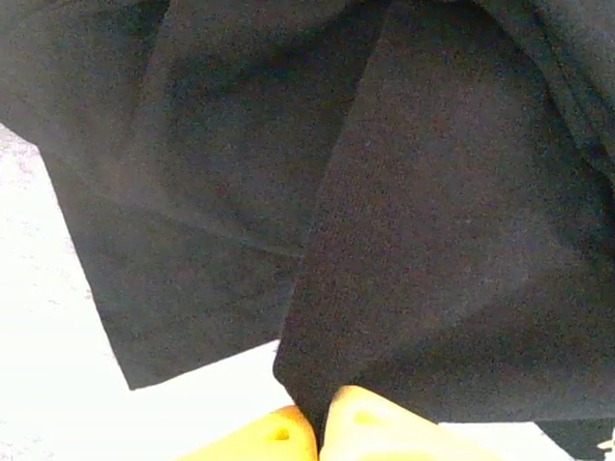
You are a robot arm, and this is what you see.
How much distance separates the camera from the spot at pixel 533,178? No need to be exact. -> About 21 cm from the camera.
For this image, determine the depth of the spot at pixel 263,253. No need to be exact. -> Estimated at 22 cm.
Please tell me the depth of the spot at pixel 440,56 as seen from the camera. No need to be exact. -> 20 cm.
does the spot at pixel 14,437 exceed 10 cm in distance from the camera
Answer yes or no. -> yes
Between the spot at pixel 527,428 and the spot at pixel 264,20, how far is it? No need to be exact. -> Best guess: 21 cm.
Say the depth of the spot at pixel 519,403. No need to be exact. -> Looks like 21 cm.
